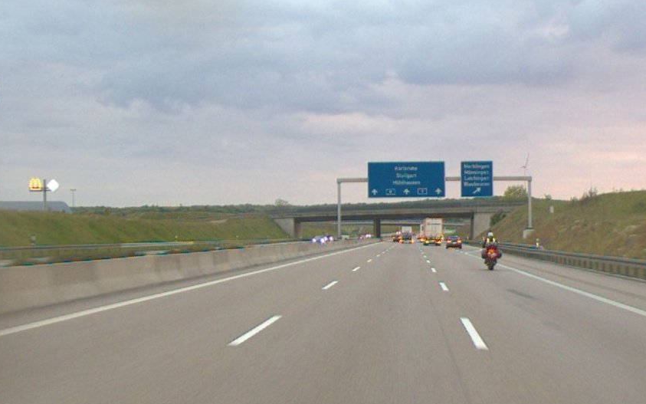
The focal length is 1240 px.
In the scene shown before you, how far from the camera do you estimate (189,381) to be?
12967mm

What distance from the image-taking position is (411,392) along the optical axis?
473 inches

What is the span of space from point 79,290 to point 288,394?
55.2 feet

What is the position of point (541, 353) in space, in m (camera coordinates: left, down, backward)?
(-2.87, 1.89, -16.08)

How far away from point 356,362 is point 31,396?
4358mm

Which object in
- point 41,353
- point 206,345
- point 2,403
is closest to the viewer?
point 2,403

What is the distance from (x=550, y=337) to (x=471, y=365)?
4.29 m

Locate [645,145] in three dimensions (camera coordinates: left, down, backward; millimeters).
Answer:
(-12172, -2055, -45897)

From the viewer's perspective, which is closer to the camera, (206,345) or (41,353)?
(41,353)

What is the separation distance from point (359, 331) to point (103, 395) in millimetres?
8277

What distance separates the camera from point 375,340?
1795 cm

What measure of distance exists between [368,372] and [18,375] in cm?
373

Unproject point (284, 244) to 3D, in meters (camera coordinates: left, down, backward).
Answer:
(2.21, 2.43, -73.59)

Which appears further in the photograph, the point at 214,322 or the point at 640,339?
the point at 214,322

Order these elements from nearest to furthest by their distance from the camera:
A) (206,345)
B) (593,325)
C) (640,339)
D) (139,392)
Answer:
(139,392) < (206,345) < (640,339) < (593,325)

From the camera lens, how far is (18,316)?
2231 centimetres

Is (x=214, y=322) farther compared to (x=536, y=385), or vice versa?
(x=214, y=322)

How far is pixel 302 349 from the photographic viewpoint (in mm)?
16448

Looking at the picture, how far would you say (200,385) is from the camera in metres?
12.5

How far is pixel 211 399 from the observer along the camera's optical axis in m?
11.5

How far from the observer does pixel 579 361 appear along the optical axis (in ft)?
49.0

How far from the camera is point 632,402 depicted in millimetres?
11232

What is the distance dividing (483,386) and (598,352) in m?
4.22
